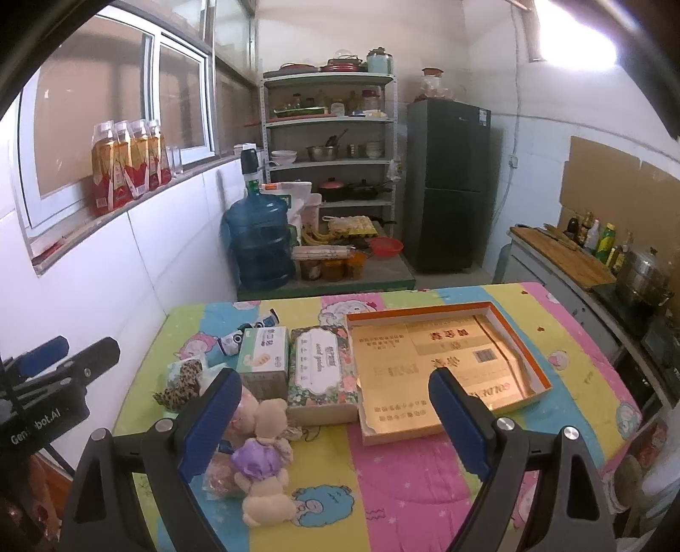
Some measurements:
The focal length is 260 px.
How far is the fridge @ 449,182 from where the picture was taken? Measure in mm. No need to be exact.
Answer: 1751 mm
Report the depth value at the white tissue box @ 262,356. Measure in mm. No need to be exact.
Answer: 328 mm
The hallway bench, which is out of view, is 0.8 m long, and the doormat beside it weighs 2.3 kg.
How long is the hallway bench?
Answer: The hallway bench is 0.8 m long.
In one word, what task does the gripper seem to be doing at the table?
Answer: Grasping
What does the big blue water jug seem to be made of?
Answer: It seems to be made of clear blue plastic.
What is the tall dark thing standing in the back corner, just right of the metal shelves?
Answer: It is a dark grey fridge.
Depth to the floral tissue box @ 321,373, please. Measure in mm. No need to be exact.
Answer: 314 mm
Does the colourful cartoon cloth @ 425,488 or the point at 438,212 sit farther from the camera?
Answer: the point at 438,212
